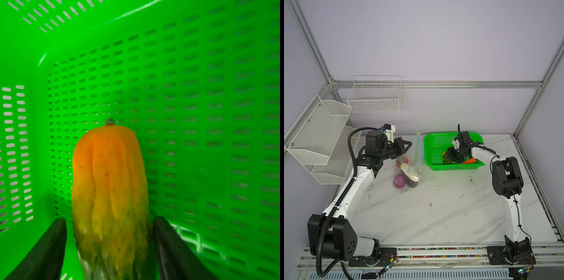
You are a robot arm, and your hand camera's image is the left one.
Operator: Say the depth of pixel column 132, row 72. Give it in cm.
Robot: Approx. 11.2 cm
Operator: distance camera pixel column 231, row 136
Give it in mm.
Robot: Approx. 96 mm
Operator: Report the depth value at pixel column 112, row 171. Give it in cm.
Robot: Approx. 8.3 cm
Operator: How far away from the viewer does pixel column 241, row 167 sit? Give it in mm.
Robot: Approx. 96 mm
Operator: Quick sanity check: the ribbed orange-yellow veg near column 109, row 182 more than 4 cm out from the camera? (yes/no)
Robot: Yes
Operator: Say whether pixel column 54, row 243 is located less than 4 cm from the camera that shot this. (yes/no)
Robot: No
